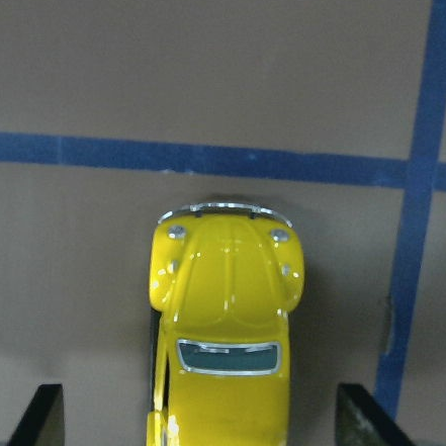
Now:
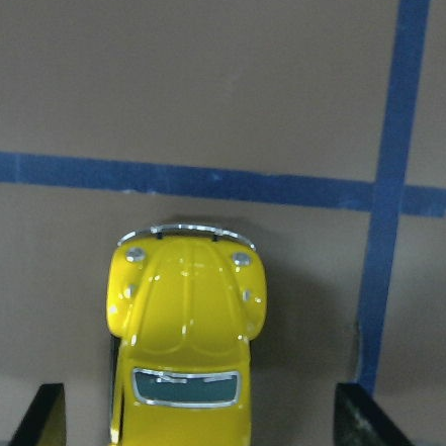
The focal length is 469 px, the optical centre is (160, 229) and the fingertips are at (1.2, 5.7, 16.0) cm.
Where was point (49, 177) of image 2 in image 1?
[90, 159]
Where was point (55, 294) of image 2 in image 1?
[96, 271]
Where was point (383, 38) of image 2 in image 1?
[418, 17]
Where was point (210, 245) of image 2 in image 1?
[249, 222]
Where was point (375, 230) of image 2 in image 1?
[409, 206]
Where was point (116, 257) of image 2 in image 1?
[158, 234]
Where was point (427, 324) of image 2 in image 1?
out of view
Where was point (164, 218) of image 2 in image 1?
[202, 197]
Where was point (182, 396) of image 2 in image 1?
[225, 365]
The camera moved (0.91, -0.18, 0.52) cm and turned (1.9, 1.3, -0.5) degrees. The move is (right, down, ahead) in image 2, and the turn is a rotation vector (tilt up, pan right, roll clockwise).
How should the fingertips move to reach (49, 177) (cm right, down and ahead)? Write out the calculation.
In image 1: (90, 159)
Lens distortion: small
With the camera's turn undone = (90, 159) rotated by (-1.9, -1.3, 0.5) degrees = (80, 174)
Disparity in x = 80 - 49 = 31 px
Pixels from centre = 80 - 160 = -80 px
Depth = (focal length * move right - pixels from centre * move ahead) / disparity = (469 * 0.91 - (-80) * 0.52) / 31 = (426.79 - (-41.6)) / 31 = 468.39 / 31 = 15.1 cm
Right of the camera = (x - centre x) * depth / focal length = (49 - 160) * 15.1 / 469 = -3.6 cm
Down from the camera = (y - centre y) * depth / focal length = (177 - 229) * 15.1 / 469 = -1.7 cm
From the fingertips = (right, down, depth) - fingertips = (-3.6, -1.7, 15.1) - (1.2, 5.7, 16.0) = (-4.8, -7.4, -0.9) cm
If I closed now, would that point be between the fingertips? no
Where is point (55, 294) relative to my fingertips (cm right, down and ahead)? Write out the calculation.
In image 1: (96, 271)
Lens distortion: small
With the camera's turn undone = (96, 271) rotated by (-1.9, -1.3, 0.5) degrees = (84, 286)
Disparity in x = 84 - 55 = 29 px
Pixels from centre = 84 - 160 = -76 px
Depth = (focal length * move right - pixels from centre * move ahead) / disparity = (469 * 0.91 - (-76) * 0.52) / 29 = (426.79 - (-39.52)) / 29 = 466.31 / 29 = 16.1 cm
Right of the camera = (x - centre x) * depth / focal length = (55 - 160) * 16.1 / 469 = -3.6 cm
Down from the camera = (y - centre y) * depth / focal length = (294 - 229) * 16.1 / 469 = 2.2 cm
From the fingertips = (right, down, depth) - fingertips = (-3.6, 2.2, 16.1) - (1.2, 5.7, 16.0) = (-4.8, -3.5, 0.1) cm
If I closed now, would that point be between the fingertips? no
